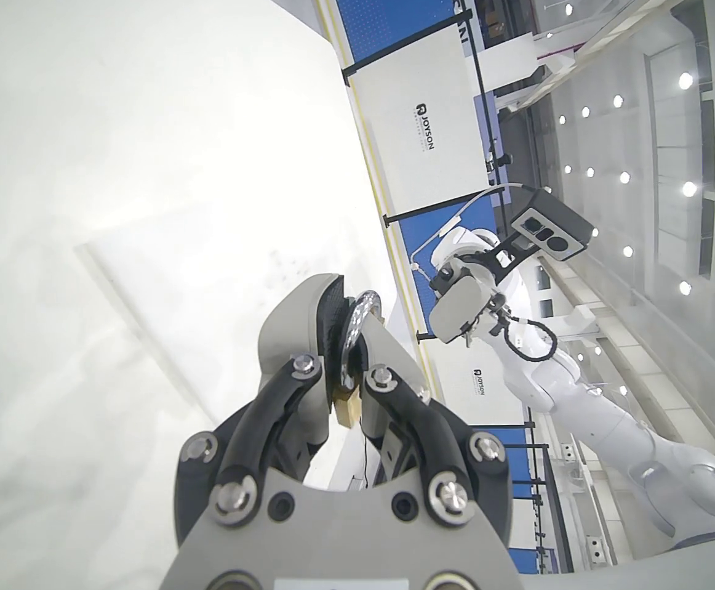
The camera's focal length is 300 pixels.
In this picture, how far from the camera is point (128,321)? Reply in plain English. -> Looking through the camera, point (128,321) is about 17.7cm away.
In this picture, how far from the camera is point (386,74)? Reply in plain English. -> Looking through the camera, point (386,74) is about 269.0cm away.
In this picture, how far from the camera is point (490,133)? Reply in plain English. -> Looking through the camera, point (490,133) is about 270.7cm away.
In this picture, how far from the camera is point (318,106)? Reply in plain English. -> Looking through the camera, point (318,106) is about 48.8cm away.
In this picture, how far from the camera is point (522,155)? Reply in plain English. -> Looking through the camera, point (522,155) is about 549.2cm away.
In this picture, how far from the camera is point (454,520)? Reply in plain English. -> Looking through the camera, point (454,520) is about 5.5cm away.
